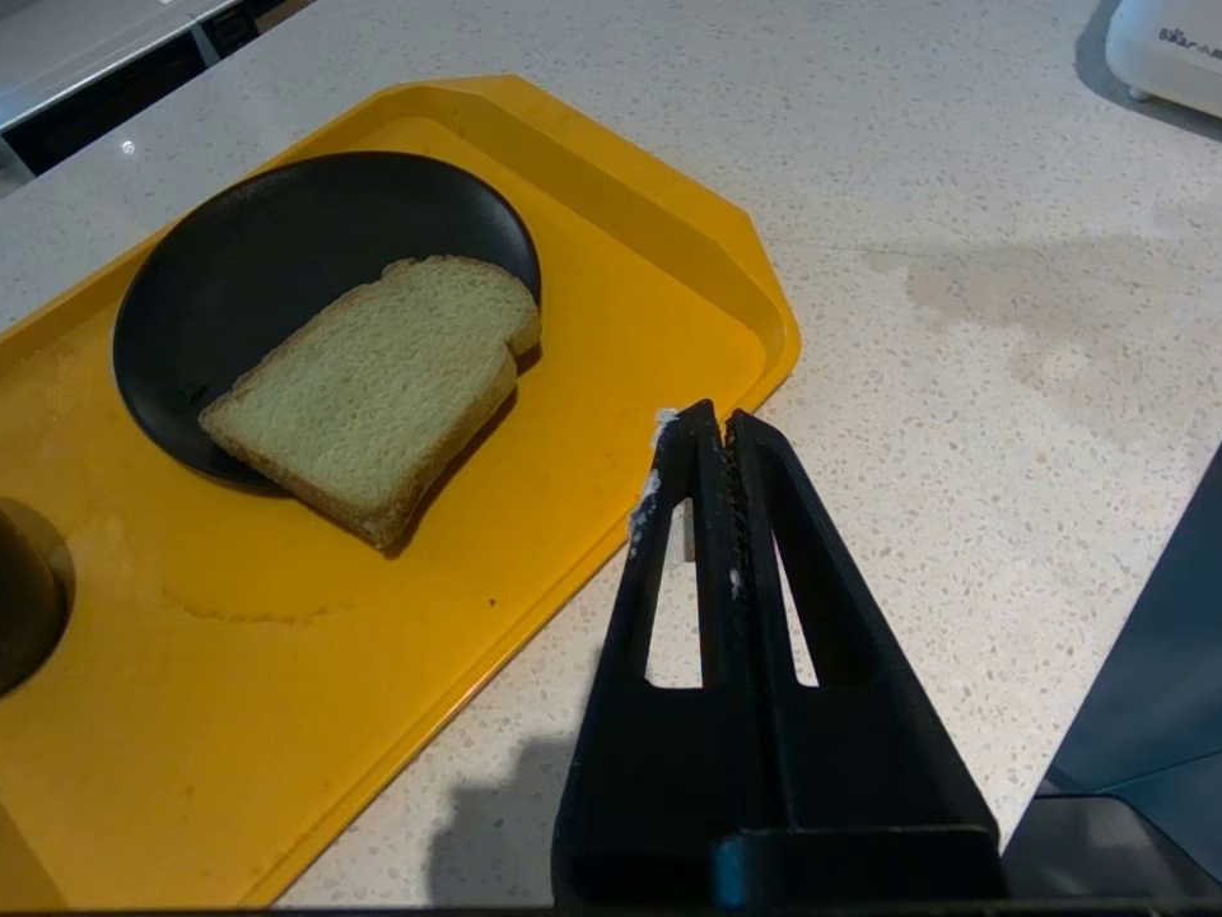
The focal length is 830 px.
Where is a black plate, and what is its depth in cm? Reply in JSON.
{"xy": [295, 237], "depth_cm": 42.2}
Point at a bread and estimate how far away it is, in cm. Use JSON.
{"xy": [364, 403], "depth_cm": 34.4}
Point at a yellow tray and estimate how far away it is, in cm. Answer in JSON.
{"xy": [267, 660], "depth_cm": 32.9}
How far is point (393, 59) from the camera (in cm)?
51.8
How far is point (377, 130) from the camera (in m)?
0.48
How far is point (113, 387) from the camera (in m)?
0.39
